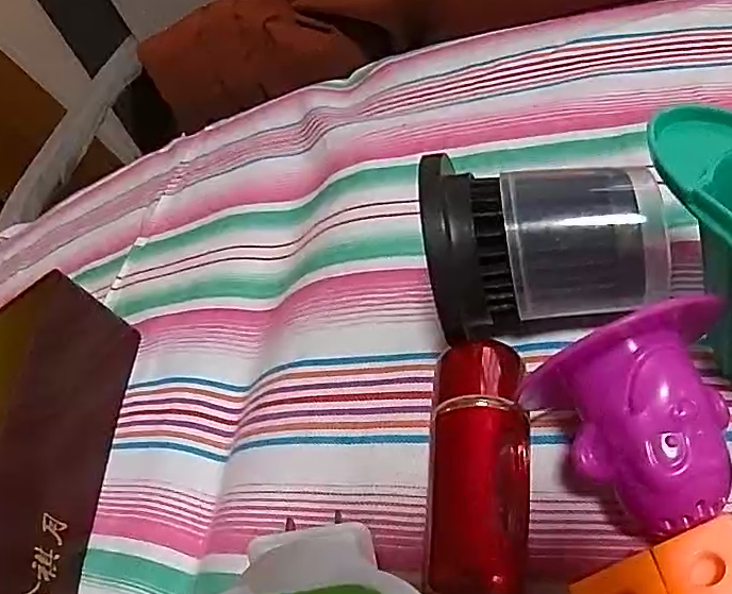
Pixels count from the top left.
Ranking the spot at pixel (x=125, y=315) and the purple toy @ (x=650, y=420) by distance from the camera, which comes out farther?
the spot at pixel (x=125, y=315)

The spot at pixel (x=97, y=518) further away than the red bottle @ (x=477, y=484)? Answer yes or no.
yes

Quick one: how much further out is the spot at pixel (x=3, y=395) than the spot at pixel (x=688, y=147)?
20.7 centimetres

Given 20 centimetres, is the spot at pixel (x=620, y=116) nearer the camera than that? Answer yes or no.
no

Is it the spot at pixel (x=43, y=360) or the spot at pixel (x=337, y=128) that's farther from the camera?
the spot at pixel (x=337, y=128)

